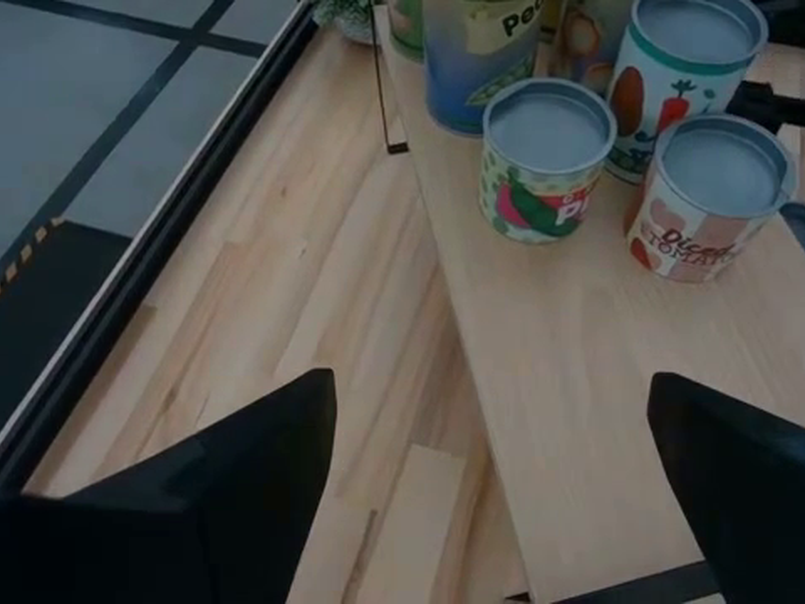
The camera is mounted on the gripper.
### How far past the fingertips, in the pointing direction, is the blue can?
Roughly 20.1 cm

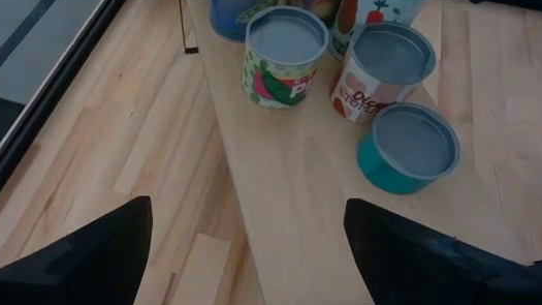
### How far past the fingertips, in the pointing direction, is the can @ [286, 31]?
Roughly 19.2 cm

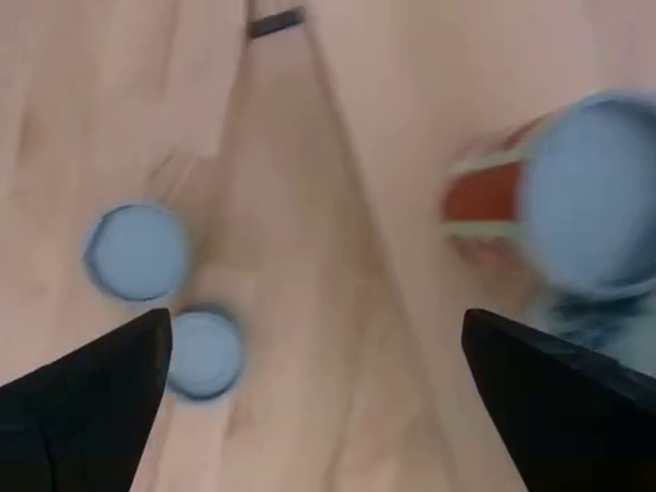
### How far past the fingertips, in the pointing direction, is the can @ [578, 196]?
Roughly 4.4 cm

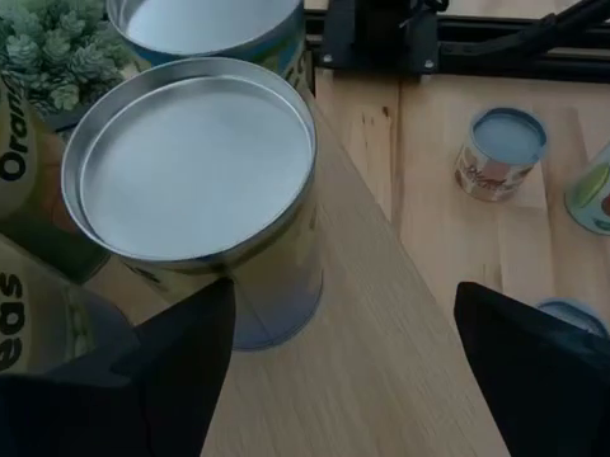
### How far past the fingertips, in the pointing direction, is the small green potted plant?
Roughly 26.5 cm

